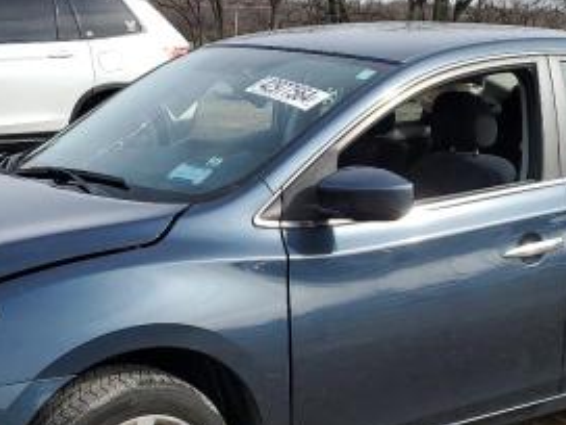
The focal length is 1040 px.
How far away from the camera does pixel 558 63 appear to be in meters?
3.87

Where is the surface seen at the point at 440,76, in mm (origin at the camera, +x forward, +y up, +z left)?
(3572, 454, -528)

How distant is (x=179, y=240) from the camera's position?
294 cm

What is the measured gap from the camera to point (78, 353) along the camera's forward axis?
266 centimetres

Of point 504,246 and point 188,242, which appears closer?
point 188,242

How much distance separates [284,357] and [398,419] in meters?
0.53

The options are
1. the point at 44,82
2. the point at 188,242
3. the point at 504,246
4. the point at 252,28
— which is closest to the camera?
the point at 188,242

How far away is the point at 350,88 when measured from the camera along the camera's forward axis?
343 cm

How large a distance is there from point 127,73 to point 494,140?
19.3 feet

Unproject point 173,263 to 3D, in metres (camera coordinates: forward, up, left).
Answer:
(2.88, -0.14, 0.30)

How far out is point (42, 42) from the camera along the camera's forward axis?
29.2 feet

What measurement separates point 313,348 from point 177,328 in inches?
18.0

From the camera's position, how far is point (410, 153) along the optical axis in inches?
148

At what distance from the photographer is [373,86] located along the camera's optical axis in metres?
3.40

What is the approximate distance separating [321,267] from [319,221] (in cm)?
14

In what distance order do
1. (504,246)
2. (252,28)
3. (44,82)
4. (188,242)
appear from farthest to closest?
1. (252,28)
2. (44,82)
3. (504,246)
4. (188,242)

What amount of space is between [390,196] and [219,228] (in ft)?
1.65

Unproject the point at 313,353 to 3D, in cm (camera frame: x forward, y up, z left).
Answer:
(306, -42, -9)

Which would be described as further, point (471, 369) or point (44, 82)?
point (44, 82)

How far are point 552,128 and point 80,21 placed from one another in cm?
619

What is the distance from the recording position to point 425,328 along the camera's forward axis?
3.28 m

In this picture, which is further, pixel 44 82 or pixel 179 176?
pixel 44 82

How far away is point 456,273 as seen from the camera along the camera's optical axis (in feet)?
11.0
